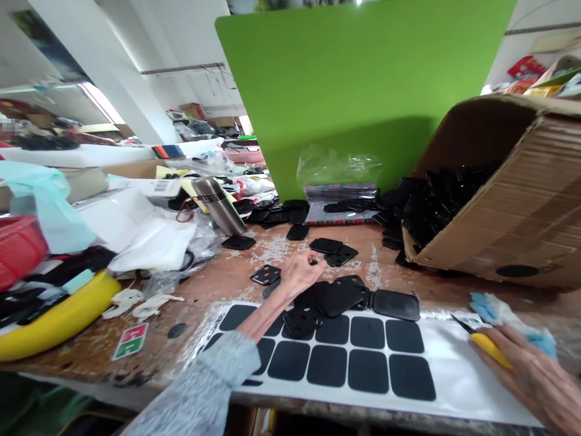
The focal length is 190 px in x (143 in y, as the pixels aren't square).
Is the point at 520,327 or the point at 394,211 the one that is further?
the point at 394,211

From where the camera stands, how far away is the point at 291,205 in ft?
2.360

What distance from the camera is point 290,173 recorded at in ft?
2.073

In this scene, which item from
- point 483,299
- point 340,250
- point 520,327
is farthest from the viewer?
point 340,250

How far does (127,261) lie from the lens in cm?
53.2

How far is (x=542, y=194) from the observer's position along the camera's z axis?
0.163 metres

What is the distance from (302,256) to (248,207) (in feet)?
1.537

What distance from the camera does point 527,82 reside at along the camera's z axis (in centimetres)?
138.5

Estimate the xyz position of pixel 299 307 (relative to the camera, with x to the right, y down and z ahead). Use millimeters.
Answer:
(19, 221, 362)

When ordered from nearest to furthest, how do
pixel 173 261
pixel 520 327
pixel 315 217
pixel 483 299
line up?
pixel 520 327, pixel 483 299, pixel 173 261, pixel 315 217

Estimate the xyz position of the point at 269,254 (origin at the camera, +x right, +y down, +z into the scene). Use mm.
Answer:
(-51, 130, 542)

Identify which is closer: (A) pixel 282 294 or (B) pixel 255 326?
(B) pixel 255 326

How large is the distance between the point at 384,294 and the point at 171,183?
707 mm

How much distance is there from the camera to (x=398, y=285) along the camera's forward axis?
0.362 m

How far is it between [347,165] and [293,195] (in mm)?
228

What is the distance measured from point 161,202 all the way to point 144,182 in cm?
10.4

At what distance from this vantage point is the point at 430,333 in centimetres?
27.2

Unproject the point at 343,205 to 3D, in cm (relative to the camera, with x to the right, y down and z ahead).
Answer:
(18.1, -5.8, 62.1)

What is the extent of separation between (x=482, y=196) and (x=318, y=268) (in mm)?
285

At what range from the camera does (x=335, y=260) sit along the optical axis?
45.8 centimetres

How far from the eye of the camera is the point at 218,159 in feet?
4.002

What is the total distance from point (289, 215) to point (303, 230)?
107 mm

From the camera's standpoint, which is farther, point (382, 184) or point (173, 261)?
point (382, 184)
